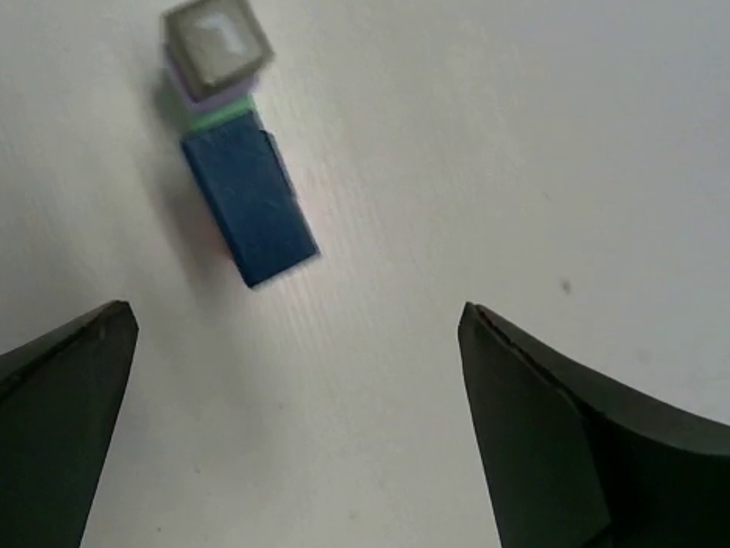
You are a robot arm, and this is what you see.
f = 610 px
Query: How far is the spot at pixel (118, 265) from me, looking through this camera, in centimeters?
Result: approx. 28.7 cm
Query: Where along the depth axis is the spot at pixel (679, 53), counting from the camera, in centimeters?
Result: approx. 38.3 cm
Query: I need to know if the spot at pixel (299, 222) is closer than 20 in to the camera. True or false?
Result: true
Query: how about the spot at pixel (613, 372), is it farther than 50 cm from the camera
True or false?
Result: false
